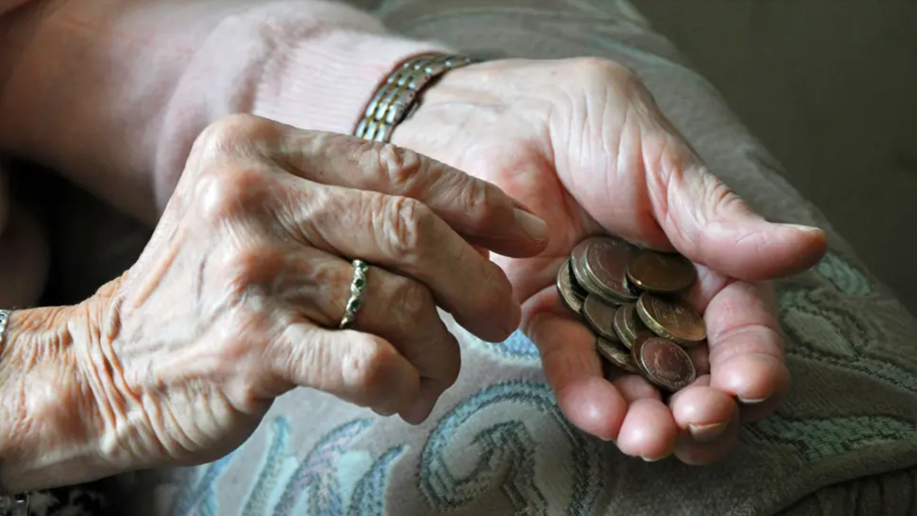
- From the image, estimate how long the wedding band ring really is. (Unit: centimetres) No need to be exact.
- 2 centimetres
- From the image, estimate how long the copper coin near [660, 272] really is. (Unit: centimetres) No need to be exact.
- 2 centimetres
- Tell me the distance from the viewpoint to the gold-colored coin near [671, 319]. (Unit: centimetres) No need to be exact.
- 38 centimetres
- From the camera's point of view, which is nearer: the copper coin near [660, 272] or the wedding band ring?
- the wedding band ring
